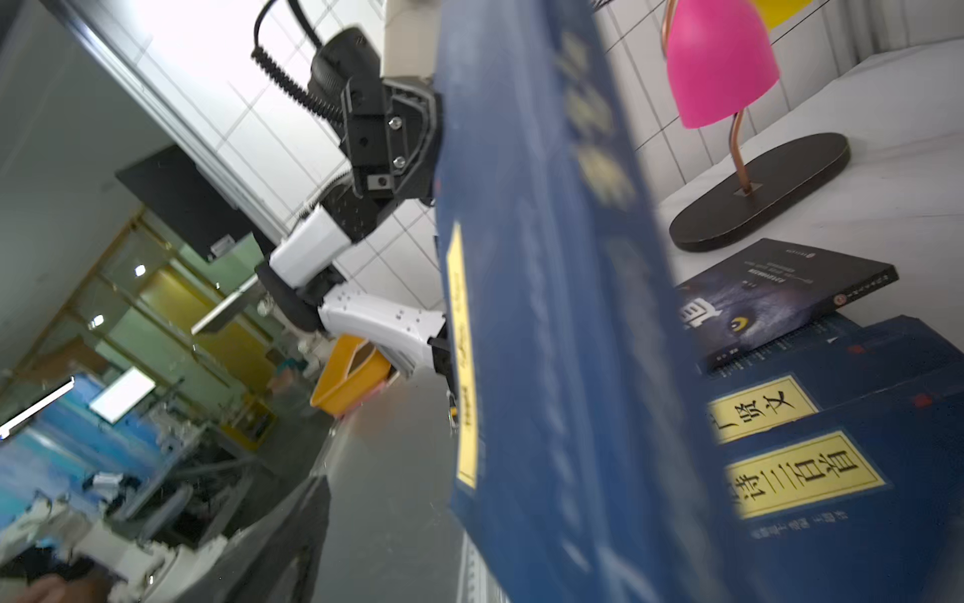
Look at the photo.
- From the camera's view, which side of the black book near (781, 283), left or right, is farther from the gripper?
(A) right (B) left
- (A)
- After mirroring the image top-to-bottom, which would appear higher, the black book near (781, 283) or the blue book near (848, 482)?
(A) the blue book (B) the black book
- (A)
- If depth keying removed only the more distant of the blue book near (848, 482) and the black book near (781, 283), would the black book near (781, 283) stay in the picture?
(A) no (B) yes
- (A)
